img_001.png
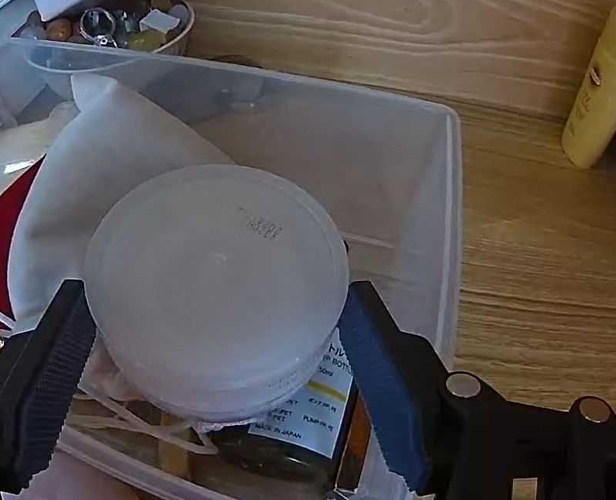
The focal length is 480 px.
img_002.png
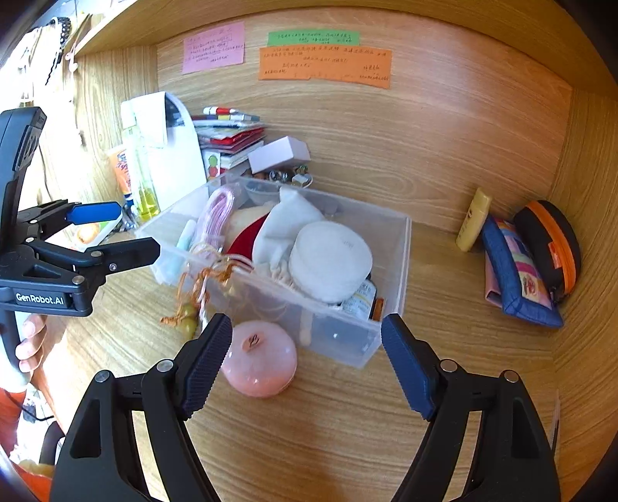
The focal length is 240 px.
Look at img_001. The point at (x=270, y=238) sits 114 mm from the camera.
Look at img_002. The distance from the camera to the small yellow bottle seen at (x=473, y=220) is 288 mm.
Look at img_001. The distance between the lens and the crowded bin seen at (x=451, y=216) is 147 mm.
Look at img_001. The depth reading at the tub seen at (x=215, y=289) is 106 mm.
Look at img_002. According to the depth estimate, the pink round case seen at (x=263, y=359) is 155 mm from the camera.
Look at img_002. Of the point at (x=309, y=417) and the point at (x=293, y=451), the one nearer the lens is the point at (x=293, y=451).
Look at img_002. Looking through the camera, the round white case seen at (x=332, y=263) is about 180 mm away.
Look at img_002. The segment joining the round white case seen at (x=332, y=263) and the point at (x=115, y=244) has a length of 151 mm.
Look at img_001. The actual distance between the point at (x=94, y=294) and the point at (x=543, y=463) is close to 101 mm.
